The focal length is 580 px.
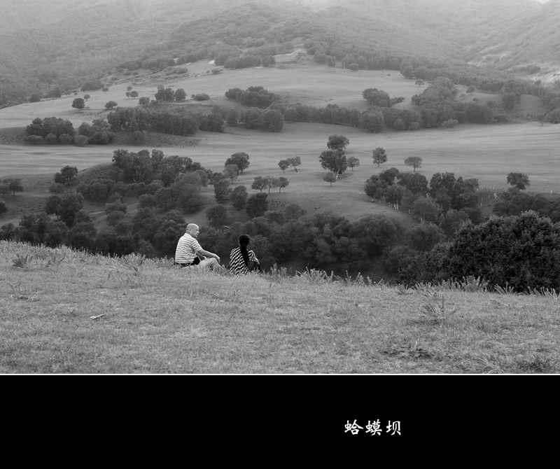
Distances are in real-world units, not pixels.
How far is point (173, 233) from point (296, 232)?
1497 centimetres

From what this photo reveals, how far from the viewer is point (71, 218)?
78.6m

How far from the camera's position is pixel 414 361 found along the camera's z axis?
4793 mm

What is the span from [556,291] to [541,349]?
595 inches

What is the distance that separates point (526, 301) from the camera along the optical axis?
8.15 metres

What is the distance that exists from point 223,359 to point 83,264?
6294mm

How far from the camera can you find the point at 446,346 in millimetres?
5148

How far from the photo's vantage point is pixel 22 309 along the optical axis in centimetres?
658

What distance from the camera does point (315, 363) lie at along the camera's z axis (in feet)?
15.3

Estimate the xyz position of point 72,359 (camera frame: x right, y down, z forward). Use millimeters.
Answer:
(-1663, 1001, 4668)

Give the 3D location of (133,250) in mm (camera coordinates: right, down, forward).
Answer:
(-17169, 1844, 68188)

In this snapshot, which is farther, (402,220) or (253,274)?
(402,220)

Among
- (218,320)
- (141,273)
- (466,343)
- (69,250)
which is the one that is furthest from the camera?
(69,250)

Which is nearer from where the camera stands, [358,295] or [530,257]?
[358,295]

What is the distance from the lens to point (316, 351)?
197 inches

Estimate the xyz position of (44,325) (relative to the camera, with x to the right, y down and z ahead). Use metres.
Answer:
(-2.33, 0.90, 5.77)

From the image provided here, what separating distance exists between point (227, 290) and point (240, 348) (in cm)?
291

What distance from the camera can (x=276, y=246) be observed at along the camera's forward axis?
7006 centimetres

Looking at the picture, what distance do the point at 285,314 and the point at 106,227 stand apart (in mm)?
72136

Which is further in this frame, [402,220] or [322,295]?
[402,220]

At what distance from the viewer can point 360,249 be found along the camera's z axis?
227 feet

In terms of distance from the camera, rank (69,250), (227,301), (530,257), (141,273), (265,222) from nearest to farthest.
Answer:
(227,301), (141,273), (69,250), (530,257), (265,222)

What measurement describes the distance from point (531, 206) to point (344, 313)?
239 ft
